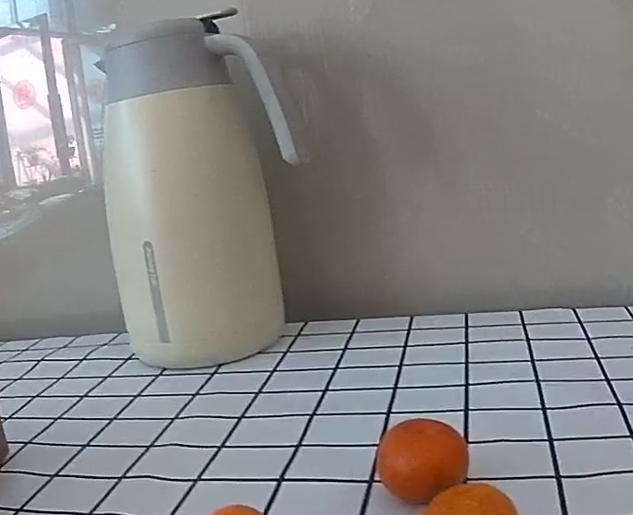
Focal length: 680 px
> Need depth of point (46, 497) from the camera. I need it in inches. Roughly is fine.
14
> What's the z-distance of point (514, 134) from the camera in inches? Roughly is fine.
23
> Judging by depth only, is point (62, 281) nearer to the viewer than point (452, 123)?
No.
